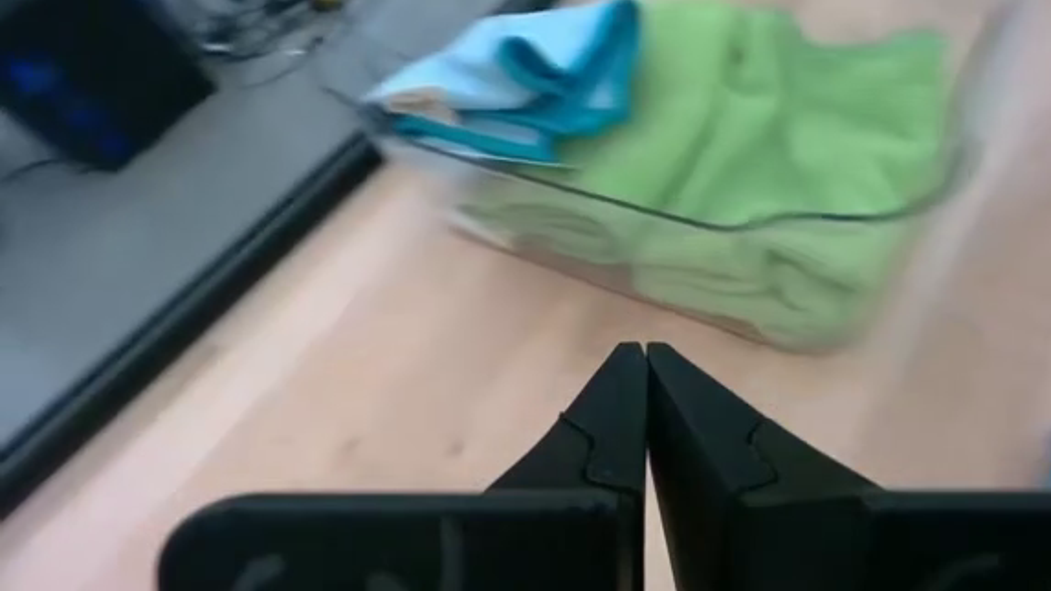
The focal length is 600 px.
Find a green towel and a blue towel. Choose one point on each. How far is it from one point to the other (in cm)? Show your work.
Green towel: at (784, 125), depth ≈ 27.5 cm
Blue towel: at (527, 79), depth ≈ 24.3 cm
Difference across the image ≈ 11.6 cm
Depth difference = 27.5 − 24.3 = 3.2 cm
Total distance = √(difference across the image² + depth difference²) = √(11.6² + 3.2²) = 12.0 cm
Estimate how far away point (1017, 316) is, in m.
0.24
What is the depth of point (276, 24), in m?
2.25
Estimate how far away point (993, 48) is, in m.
0.32
